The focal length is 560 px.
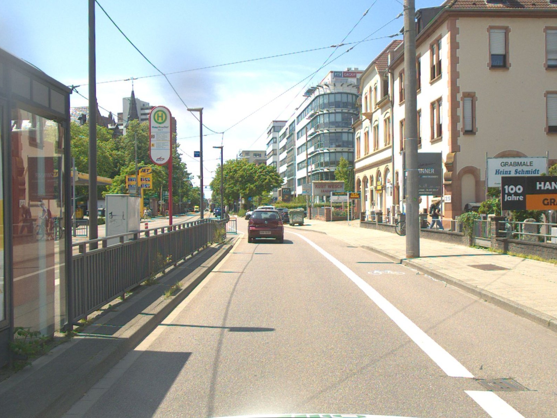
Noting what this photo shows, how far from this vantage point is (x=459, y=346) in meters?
6.41

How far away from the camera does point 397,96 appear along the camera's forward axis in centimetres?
4066

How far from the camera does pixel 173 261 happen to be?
41.5 feet

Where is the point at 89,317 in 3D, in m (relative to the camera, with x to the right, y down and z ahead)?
(-2.27, 1.24, 6.79)

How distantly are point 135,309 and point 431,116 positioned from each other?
28.6 meters

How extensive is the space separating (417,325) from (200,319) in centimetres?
297

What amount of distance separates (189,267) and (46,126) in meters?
7.72

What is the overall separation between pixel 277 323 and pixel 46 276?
3.13 metres

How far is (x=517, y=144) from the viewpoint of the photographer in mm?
30142

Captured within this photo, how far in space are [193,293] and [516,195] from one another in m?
11.5

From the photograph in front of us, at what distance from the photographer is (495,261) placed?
14286mm

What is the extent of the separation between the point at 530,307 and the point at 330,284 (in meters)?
4.22

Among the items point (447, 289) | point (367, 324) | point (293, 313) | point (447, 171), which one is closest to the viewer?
point (367, 324)

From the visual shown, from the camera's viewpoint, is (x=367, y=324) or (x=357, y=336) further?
(x=367, y=324)

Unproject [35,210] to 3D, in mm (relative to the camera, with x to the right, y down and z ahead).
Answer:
(-2319, 12, 5418)

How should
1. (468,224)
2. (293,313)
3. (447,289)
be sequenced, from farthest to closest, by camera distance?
(468,224)
(447,289)
(293,313)

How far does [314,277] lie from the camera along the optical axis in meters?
12.5

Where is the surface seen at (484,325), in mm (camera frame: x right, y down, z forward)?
(2773, 1491, 7505)

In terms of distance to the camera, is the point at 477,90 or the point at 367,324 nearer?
the point at 367,324

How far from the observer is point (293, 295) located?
33.0 feet

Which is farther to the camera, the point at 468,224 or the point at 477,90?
the point at 477,90

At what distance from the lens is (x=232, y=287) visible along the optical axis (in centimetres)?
1099

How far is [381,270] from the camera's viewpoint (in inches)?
549
